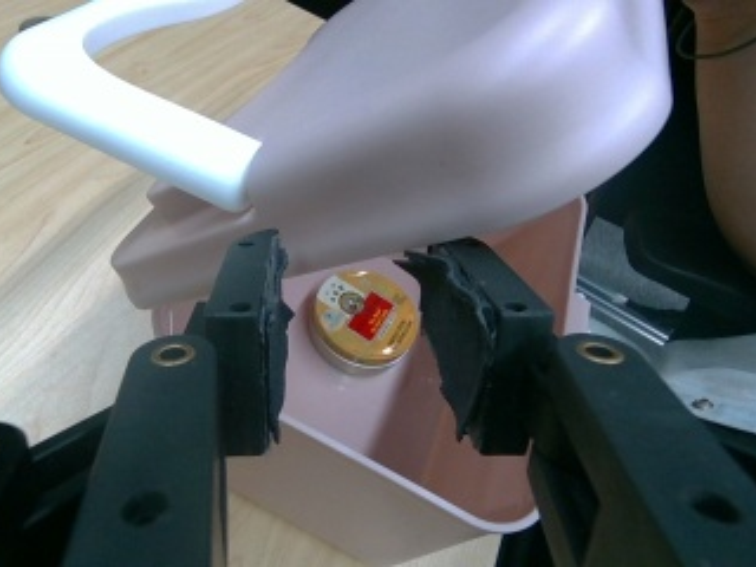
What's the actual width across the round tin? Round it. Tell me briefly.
Around 0.07 m across.

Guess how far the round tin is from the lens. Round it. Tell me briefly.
Maybe 0.33 m.

